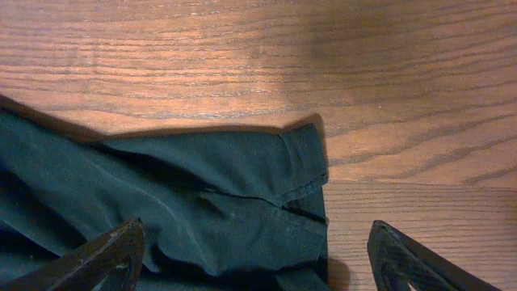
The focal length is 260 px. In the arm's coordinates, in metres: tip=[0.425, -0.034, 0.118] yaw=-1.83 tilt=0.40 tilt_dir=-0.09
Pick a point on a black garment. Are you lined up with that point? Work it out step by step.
Black garment: pixel (220, 189)
Where the gripper would land: (267, 180)
Error right in the image: about -0.040 m
Error up in the image: about -0.009 m
Image right, in the arm's axes = (cos(yaw), sin(yaw)) = (cos(-1.83), sin(-1.83)) = (-0.256, -0.967)
Image up, in the arm's axes = (-sin(yaw), cos(yaw)) = (0.967, -0.256)
Move = error right * image right + error up * image up = -0.040 * (-0.256, -0.967) + (-0.009) * (0.967, -0.256) = (0.002, 0.041) m
Goal = tip + move = (0.425, -0.034) + (0.002, 0.041) = (0.427, 0.007) m
Length of the move = sqrt(0.002^2 + 0.041^2) = 0.041 m
Lined up (within 0.02 m)? 0.041 >= 0.02, so no
